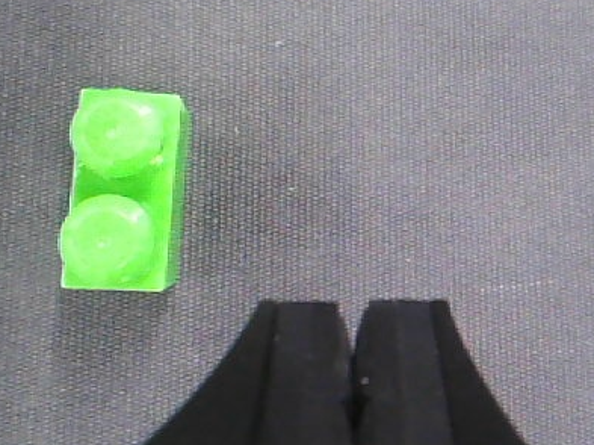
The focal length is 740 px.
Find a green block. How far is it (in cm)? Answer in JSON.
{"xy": [120, 242], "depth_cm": 21.3}
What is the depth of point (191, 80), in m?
0.269
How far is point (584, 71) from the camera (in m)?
0.286
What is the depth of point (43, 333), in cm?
25.4
